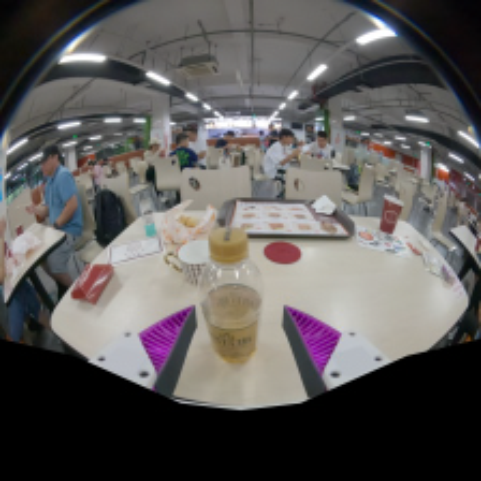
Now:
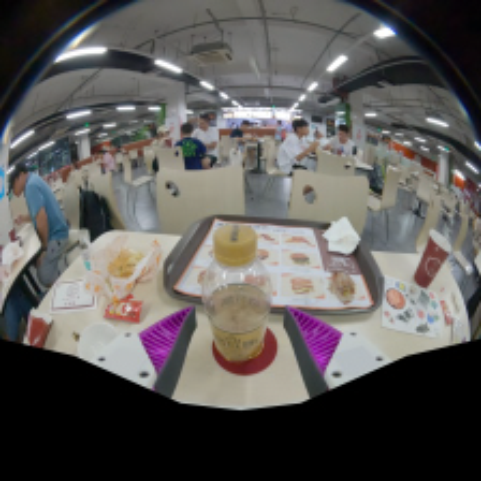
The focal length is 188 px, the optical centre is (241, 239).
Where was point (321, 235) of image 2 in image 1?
[310, 206]
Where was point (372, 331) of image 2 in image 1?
[353, 248]
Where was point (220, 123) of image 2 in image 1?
[201, 134]
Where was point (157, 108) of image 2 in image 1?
[142, 120]
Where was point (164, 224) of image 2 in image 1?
hidden
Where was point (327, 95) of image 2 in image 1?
[307, 102]
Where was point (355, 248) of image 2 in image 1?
[333, 210]
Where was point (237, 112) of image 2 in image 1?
[218, 123]
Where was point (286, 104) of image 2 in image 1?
[266, 112]
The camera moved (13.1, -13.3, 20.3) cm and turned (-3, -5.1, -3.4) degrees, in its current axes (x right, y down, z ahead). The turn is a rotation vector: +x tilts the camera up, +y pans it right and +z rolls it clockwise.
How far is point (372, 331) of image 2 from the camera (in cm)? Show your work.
Same point in image 1: (353, 248)
Lens distortion: too large to triangulate
Estimated depth: about 22.2 cm
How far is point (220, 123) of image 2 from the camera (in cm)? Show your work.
Same point in image 1: (201, 134)
Lens distortion: too large to triangulate
Estimated depth: about 618.0 cm
